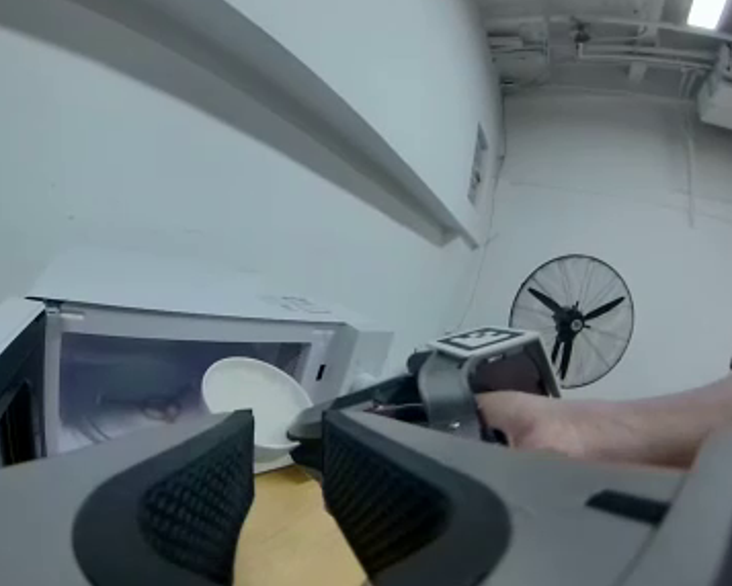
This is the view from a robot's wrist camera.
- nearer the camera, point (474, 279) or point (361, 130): Point (361, 130).
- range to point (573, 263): 1.89 m.
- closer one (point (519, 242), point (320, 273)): Point (320, 273).
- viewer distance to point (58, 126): 0.33 m.
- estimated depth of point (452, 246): 2.52 m.
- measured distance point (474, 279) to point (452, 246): 0.59 m.
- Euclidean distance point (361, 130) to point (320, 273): 0.53 m.
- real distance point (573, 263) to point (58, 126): 2.43 m.
